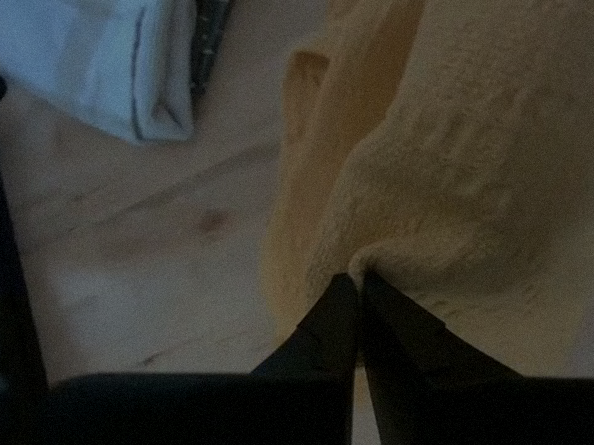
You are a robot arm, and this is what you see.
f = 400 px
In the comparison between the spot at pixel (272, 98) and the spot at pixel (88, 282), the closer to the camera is the spot at pixel (272, 98).
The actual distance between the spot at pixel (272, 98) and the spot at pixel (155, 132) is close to 69 millimetres.
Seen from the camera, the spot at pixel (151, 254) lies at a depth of 250 millimetres.
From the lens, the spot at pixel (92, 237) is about 266 millimetres away.
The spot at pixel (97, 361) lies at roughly 259 millimetres from the camera.
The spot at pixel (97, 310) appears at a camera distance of 261 millimetres.
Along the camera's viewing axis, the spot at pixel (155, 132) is 229 millimetres out.
